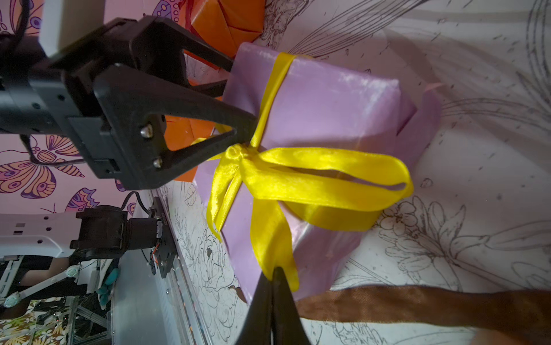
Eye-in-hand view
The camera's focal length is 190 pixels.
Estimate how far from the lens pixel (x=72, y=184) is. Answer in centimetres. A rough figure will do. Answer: approximately 58 cm
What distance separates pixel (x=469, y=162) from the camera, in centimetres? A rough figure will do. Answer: approximately 11 cm
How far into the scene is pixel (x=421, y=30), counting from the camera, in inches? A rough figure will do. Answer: approximately 5 in
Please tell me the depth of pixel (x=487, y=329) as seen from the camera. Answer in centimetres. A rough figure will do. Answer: approximately 10 cm
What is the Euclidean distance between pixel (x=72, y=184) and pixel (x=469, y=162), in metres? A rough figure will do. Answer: approximately 0.86 m
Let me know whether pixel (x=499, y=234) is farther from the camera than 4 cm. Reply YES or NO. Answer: YES
